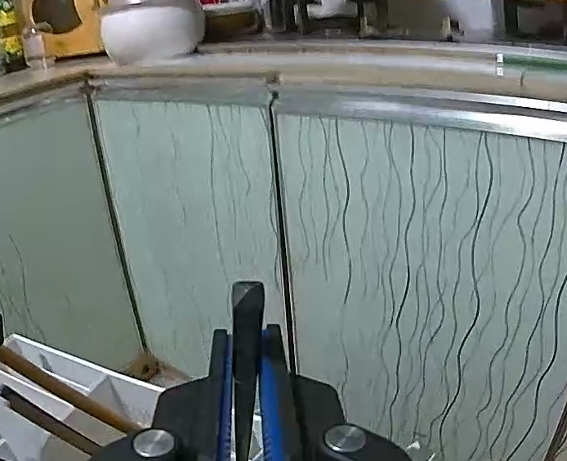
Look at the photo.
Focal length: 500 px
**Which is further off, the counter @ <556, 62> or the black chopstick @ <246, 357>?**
the counter

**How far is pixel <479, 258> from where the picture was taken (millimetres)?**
550 mm

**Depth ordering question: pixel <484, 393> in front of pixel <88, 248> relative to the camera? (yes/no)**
yes

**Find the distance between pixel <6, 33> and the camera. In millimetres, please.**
1178 mm

